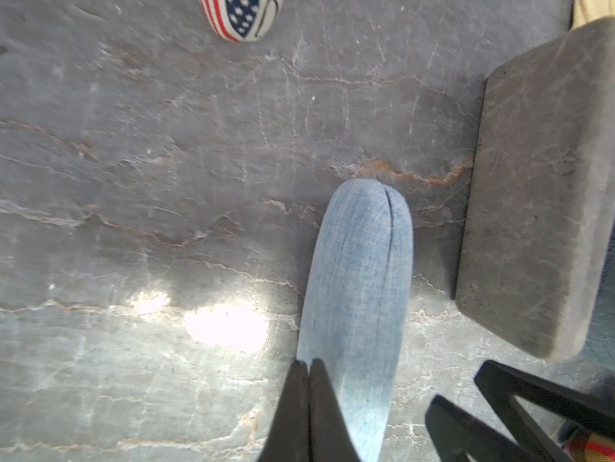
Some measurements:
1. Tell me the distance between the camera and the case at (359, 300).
3.8 in.
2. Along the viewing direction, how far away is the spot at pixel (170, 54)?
4.4 in.
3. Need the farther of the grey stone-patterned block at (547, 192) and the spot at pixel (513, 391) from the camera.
The grey stone-patterned block at (547, 192).
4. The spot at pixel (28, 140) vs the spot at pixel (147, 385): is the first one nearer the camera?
Yes.
